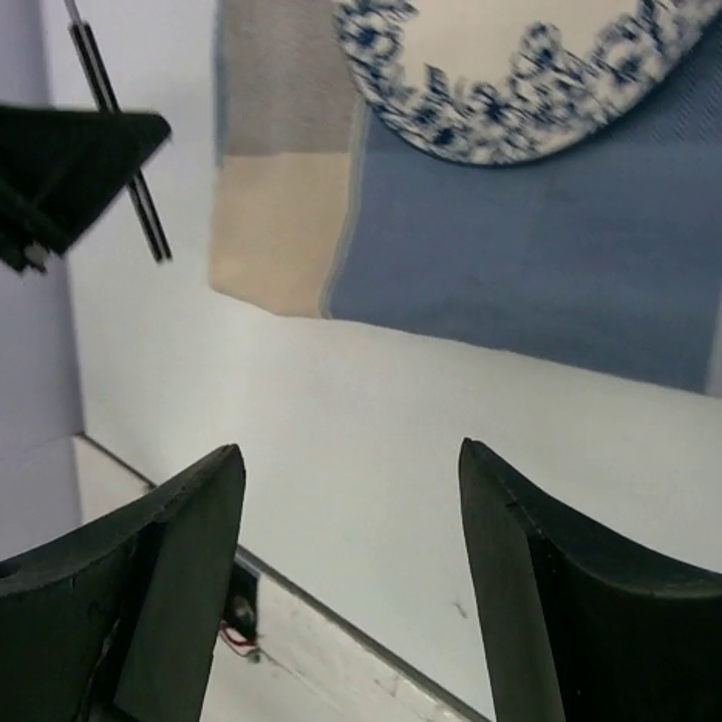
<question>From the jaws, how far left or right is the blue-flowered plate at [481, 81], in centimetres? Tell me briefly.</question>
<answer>For the blue-flowered plate at [481, 81]: 6 cm right.</answer>
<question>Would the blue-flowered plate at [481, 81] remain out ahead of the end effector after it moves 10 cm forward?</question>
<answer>yes</answer>
